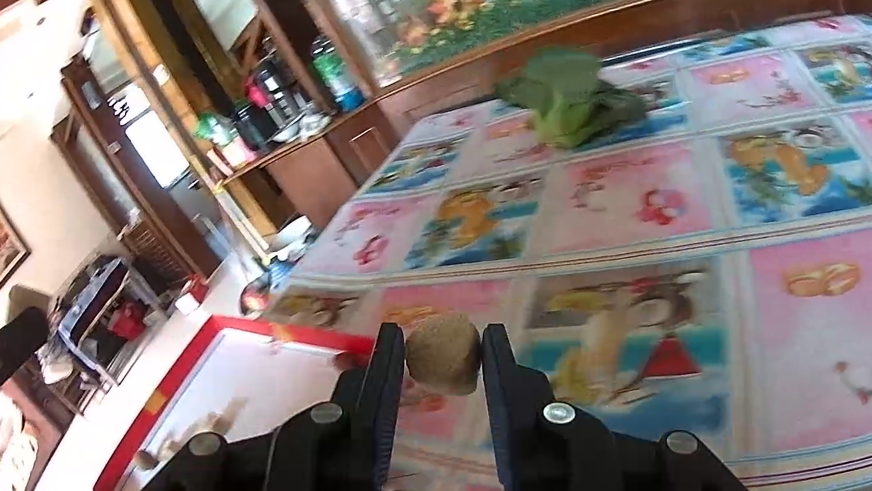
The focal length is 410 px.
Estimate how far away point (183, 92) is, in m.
1.736
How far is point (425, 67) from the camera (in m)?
1.375
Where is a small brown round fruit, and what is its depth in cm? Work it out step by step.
Position in the image: (444, 362)
Edges: (442, 314), (442, 394)
Apparent size = 394 - 314 = 80 px
Physical size ~ 2.4 cm
Depth = focal length * physical size / apparent size = 410 * 2.4 / 80 = 12.3 cm
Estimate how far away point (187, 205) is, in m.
3.654
